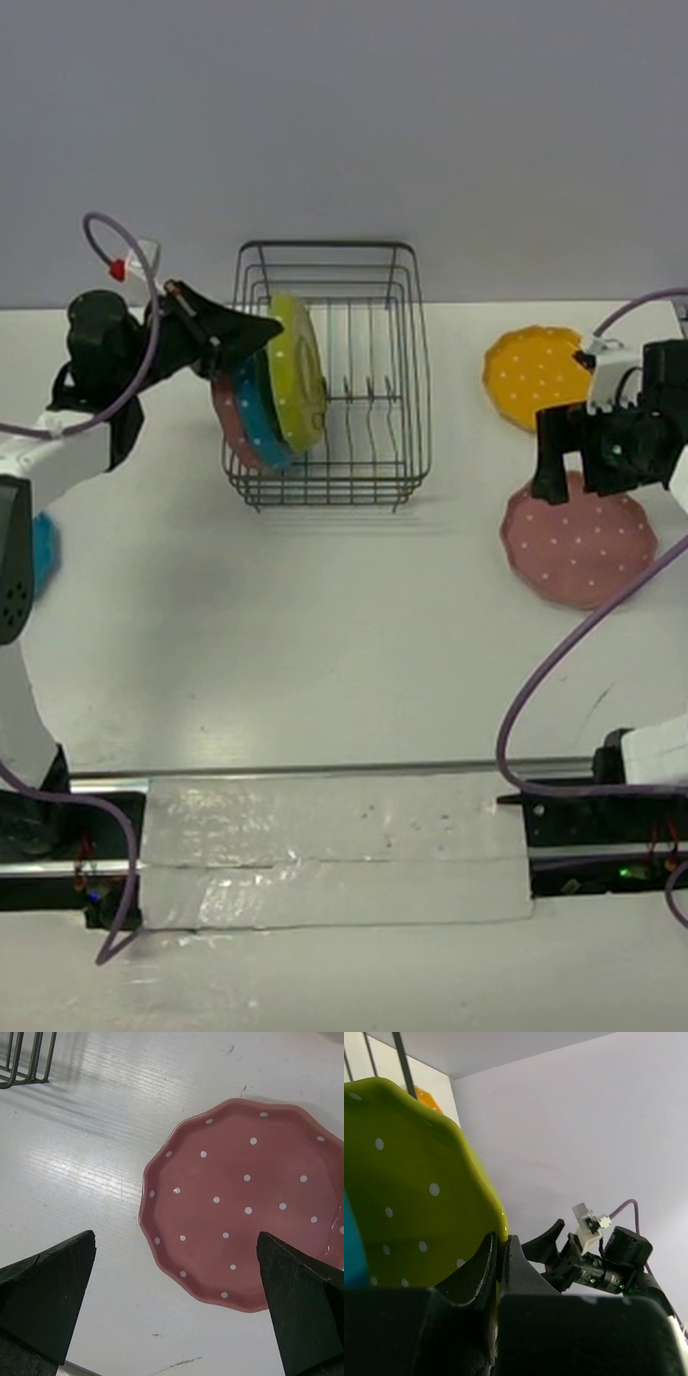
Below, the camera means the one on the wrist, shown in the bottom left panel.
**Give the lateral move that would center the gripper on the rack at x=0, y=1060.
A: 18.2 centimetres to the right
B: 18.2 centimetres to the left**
B

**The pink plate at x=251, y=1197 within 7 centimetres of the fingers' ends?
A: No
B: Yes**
A

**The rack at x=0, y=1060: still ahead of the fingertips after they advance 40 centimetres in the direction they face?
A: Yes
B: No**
B

